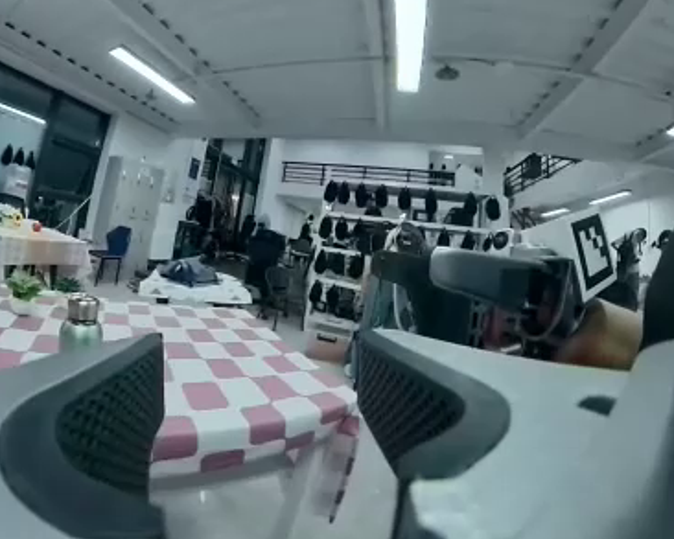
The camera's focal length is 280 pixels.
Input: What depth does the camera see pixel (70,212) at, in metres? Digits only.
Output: 2.902
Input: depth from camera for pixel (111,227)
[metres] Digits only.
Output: 3.022
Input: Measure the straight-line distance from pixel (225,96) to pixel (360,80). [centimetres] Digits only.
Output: 171.3
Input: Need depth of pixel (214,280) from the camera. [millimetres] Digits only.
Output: 1896
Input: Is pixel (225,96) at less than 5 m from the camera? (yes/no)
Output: Yes
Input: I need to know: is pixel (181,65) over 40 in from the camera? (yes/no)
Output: Yes
